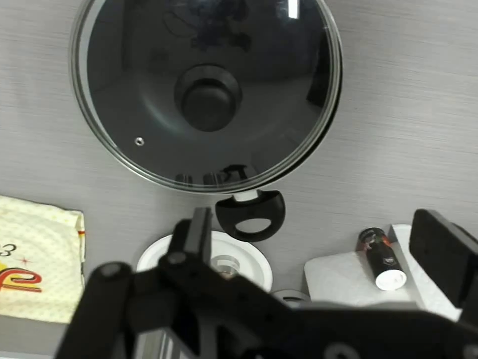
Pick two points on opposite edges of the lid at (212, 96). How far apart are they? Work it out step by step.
Actual size ≈ 24.5 cm
Edges: (75, 96), (339, 96)
Size in pixels = 339 - 75 = 264 px
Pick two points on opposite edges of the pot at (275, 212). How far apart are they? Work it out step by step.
Actual size ≈ 23.5 cm
Edges: (86, 120), (331, 120)
Size in pixels = 331 - 86 = 245 px
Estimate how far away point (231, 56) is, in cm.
42.1
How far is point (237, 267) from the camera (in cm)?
63.2
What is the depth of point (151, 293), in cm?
10.9
